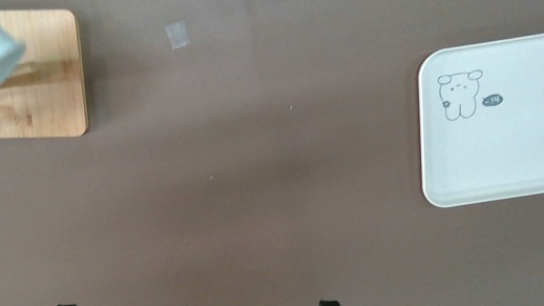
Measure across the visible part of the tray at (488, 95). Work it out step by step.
True size: about 21.8 cm
Opposite edges: (488, 43), (494, 199)
Apparent size = sqrt((494 - 488)^2 + (199 - 43)^2) = 156 px
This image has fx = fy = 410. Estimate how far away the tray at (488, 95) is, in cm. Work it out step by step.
Distance from the camera = focal length * true size / apparent size = 410 * 21.8 / 156 = 57.3 cm
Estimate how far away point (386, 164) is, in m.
0.563
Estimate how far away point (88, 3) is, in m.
0.504
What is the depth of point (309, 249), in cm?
59.4
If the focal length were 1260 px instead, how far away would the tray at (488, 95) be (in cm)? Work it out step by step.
Distance from the camera = focal length * true size / apparent size = 1260 * 21.8 / 156 = 176.1 cm
